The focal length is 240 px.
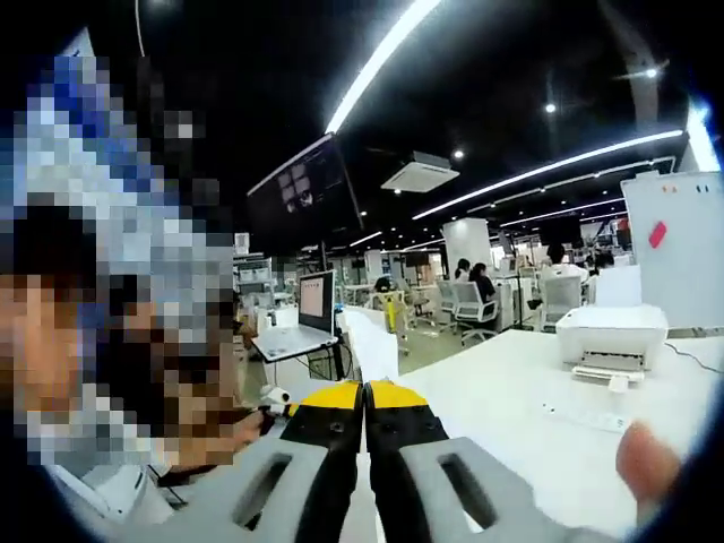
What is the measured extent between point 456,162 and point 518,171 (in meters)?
1.290

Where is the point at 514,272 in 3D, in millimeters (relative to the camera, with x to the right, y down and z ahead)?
(2308, -34, 3110)

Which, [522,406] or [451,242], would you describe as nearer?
[522,406]

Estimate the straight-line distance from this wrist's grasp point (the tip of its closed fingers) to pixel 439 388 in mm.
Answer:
611

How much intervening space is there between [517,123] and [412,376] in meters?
3.208

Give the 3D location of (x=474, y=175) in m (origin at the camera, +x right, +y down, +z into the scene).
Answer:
(2.034, -1.794, 3.733)

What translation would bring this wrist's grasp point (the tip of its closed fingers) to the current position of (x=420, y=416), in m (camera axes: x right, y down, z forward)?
(0.010, -0.002, -0.052)

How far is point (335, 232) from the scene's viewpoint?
32.02 inches

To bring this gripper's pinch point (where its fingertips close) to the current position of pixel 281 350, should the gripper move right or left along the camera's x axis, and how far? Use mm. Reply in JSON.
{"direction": "left", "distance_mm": 288}

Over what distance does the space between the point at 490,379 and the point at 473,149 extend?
3375 mm

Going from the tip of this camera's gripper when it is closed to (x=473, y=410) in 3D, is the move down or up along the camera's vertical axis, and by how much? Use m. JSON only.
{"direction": "down", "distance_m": 0.278}

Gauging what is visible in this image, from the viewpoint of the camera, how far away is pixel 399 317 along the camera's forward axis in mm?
2818

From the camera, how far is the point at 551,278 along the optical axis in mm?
1822

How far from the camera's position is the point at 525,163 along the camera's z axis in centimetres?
303.9

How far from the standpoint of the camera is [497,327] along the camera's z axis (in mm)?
3043

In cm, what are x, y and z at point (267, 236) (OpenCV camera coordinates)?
(-44.1, -17.3, 103.2)

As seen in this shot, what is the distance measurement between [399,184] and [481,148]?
4.709ft

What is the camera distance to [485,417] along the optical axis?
1.389 feet

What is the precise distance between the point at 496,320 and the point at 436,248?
2.742 m

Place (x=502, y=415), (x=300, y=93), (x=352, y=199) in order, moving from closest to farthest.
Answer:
(x=502, y=415) → (x=352, y=199) → (x=300, y=93)

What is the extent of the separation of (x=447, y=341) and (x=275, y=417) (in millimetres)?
3401

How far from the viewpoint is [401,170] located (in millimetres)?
3056

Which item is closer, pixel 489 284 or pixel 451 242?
pixel 489 284

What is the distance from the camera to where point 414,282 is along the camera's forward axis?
522.5cm

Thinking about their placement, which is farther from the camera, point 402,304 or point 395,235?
point 395,235

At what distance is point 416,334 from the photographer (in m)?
4.057

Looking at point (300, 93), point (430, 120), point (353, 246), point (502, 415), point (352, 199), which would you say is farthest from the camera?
point (353, 246)
